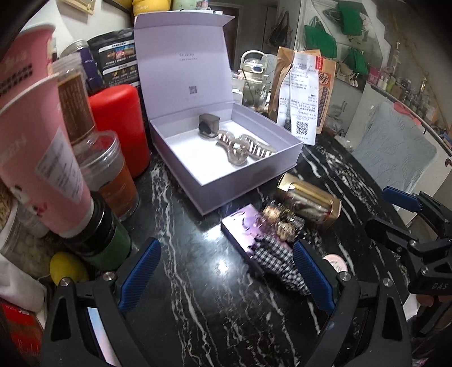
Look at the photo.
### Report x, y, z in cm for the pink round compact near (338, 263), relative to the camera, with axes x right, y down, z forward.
(14.6, 9.3, 17.5)

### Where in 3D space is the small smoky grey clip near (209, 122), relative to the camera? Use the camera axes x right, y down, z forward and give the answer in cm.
(-3.3, -14.4, 34.6)

